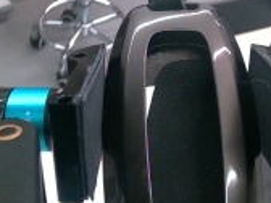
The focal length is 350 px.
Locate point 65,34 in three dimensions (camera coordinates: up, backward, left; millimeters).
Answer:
(264, -1365, 274)

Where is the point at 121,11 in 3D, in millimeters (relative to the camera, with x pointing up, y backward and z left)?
(392, -1507, 60)

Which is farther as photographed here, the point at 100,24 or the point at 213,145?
the point at 100,24

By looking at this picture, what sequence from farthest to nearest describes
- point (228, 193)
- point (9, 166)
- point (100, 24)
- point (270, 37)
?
point (100, 24) > point (270, 37) > point (228, 193) > point (9, 166)

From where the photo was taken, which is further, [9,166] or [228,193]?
[228,193]

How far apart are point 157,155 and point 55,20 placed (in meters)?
1.37

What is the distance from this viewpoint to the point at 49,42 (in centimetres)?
132.3

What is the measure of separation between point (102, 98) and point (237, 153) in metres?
0.04

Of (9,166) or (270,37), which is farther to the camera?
(270,37)

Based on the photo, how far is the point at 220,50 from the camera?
97mm

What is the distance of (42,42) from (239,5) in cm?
122.0

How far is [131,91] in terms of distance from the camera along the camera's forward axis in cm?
9.3

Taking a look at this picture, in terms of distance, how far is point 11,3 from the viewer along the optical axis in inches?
54.13

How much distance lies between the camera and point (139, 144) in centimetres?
9.0

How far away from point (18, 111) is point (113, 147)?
26 millimetres

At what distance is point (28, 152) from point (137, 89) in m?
0.04

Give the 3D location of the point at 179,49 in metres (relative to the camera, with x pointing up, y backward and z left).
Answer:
(0.015, -0.100, -0.013)

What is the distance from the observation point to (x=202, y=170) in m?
0.09

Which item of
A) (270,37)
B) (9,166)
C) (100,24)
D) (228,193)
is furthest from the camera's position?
(100,24)

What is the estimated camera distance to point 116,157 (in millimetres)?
91

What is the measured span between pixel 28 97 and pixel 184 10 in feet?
0.17

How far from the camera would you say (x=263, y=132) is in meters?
0.09

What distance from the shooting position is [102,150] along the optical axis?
3.76 inches
